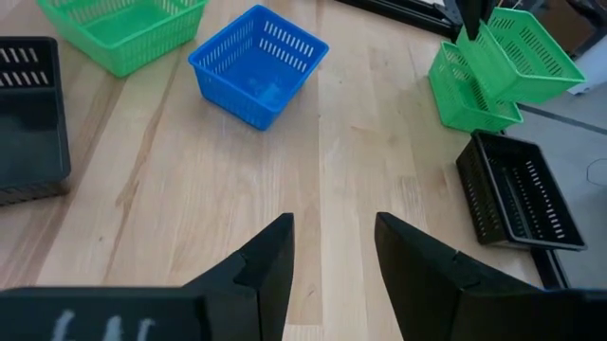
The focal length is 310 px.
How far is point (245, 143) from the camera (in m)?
0.353
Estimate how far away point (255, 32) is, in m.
0.419
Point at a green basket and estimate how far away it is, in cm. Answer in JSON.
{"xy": [98, 26], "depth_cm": 37.2}
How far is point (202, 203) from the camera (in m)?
0.301
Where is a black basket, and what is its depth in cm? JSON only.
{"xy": [519, 211], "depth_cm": 42.3}
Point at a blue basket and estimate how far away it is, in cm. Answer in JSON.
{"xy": [256, 62], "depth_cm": 42.3}
